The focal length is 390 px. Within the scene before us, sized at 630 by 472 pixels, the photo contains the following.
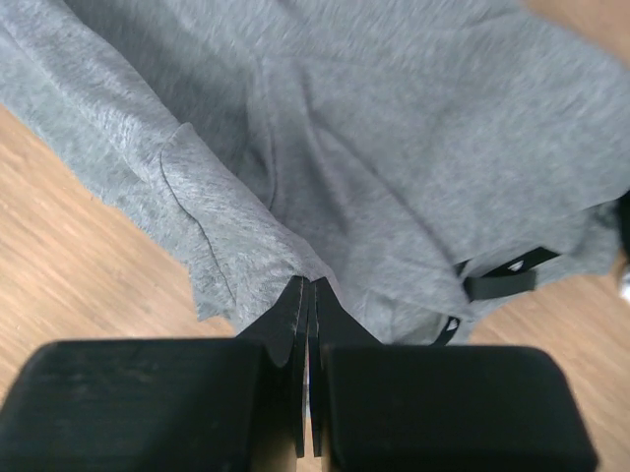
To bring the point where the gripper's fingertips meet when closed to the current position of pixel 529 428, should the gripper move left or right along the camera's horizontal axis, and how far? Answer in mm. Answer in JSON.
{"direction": "right", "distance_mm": 19}

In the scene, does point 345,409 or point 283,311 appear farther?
point 283,311

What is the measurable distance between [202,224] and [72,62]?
116 mm

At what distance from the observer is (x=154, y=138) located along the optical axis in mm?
200

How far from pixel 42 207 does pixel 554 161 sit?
0.358m

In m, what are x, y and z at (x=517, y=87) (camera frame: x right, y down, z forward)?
(0.119, -0.088, 0.227)

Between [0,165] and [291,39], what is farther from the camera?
[0,165]

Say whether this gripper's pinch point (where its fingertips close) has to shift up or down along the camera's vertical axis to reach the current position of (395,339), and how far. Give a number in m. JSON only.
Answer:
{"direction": "down", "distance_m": 0.059}

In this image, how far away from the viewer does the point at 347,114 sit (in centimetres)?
24.3

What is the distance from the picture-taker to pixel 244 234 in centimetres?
18.9

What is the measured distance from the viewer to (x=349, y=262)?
0.264m

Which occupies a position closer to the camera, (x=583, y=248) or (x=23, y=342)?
(x=583, y=248)

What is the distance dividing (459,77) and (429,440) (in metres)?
0.241

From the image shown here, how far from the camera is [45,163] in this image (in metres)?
0.279

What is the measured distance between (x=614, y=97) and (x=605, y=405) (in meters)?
0.221

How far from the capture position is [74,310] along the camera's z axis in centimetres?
31.5

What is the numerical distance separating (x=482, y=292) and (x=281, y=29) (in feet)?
0.689

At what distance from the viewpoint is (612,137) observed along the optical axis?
21.3 cm

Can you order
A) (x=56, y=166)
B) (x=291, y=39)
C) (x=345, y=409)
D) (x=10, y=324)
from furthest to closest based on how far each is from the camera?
1. (x=10, y=324)
2. (x=56, y=166)
3. (x=291, y=39)
4. (x=345, y=409)

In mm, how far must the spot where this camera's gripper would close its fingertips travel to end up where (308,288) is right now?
26

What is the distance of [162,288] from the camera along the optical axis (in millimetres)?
298

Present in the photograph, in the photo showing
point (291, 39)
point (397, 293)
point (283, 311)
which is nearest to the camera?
point (283, 311)

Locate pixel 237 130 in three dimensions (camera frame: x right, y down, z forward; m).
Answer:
(-0.051, -0.068, 0.249)

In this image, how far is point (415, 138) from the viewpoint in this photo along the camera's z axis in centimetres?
24.3

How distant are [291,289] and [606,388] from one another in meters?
0.287

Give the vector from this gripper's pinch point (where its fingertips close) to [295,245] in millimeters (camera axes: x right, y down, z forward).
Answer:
(-6, -14, 24)

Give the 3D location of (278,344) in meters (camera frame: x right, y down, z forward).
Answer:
(-0.008, 0.022, 0.079)
